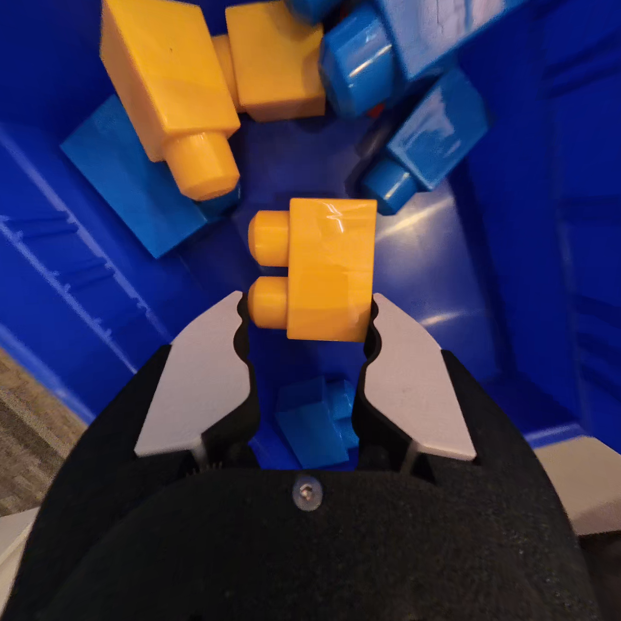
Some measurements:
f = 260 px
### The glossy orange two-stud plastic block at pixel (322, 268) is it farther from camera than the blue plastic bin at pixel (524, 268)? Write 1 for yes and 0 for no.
0

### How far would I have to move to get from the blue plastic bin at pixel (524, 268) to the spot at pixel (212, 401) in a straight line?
17.1 cm

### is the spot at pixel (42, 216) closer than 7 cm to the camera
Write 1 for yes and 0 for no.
0

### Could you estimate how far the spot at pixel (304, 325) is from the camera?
12.1 cm

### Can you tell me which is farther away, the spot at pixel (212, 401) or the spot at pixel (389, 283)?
the spot at pixel (389, 283)

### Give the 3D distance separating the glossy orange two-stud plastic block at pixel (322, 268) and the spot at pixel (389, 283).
7.9 cm

